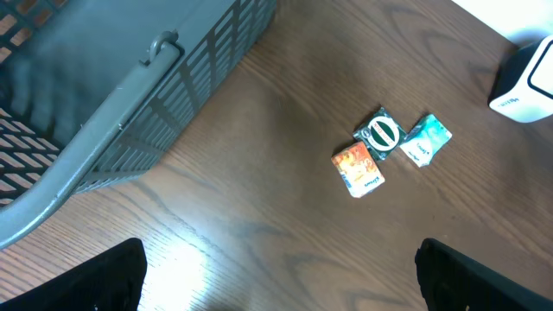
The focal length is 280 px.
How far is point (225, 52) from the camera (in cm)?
31.5
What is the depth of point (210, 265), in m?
0.41
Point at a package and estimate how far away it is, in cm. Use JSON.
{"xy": [354, 162], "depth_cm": 42.9}
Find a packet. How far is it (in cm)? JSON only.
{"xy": [381, 133], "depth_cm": 44.9}
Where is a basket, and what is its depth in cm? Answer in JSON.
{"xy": [106, 136], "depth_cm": 17.1}
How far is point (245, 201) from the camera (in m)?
0.43
